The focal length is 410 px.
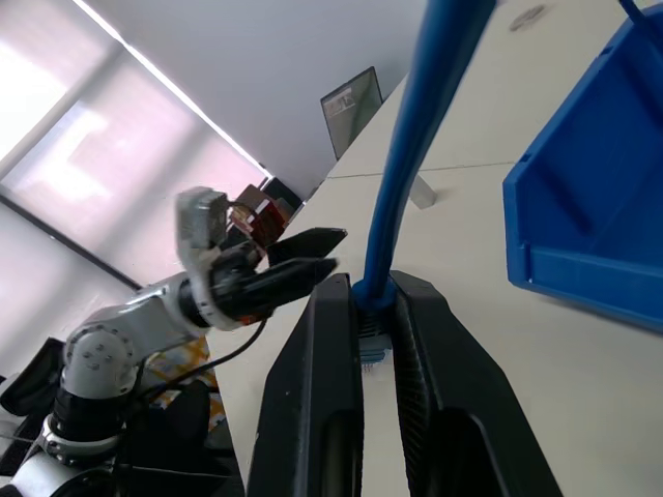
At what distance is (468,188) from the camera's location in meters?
0.392

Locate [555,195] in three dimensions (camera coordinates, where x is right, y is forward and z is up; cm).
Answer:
(12.8, 22.8, 3.0)

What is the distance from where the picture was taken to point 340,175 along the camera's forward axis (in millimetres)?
730

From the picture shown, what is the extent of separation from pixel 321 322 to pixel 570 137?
22.3cm

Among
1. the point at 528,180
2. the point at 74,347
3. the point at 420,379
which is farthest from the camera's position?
the point at 74,347

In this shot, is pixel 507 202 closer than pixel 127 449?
Yes

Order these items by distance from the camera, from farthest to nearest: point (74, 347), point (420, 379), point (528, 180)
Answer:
point (74, 347)
point (528, 180)
point (420, 379)

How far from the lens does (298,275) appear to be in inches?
11.48

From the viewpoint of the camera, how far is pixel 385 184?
0.064m

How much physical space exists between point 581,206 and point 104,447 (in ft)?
1.308

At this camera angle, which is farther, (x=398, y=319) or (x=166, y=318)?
(x=166, y=318)

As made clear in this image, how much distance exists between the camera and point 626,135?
0.797 feet

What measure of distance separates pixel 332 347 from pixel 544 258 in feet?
0.600

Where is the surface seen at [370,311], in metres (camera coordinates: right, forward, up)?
(0.009, 0.085, -0.013)

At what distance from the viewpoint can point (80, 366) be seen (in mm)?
321

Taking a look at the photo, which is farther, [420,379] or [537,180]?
[537,180]

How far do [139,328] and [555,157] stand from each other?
0.319 m

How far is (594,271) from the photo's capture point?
186 mm

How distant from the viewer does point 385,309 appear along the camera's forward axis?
3.31 inches

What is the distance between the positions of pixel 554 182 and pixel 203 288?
245 mm

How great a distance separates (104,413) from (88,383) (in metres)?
0.032

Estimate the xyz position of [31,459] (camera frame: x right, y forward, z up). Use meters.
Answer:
(-0.245, 0.337, -0.176)

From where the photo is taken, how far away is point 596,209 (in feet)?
0.783
